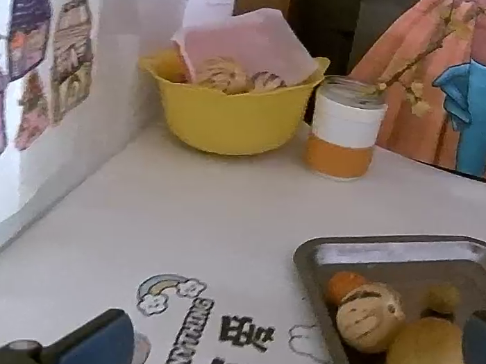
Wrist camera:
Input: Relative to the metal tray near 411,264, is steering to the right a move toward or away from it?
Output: Toward
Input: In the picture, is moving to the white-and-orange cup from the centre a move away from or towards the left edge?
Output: Away from
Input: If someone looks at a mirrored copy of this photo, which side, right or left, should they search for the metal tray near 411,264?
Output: Left
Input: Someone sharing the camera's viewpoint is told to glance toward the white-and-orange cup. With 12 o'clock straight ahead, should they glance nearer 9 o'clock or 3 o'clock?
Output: 3 o'clock
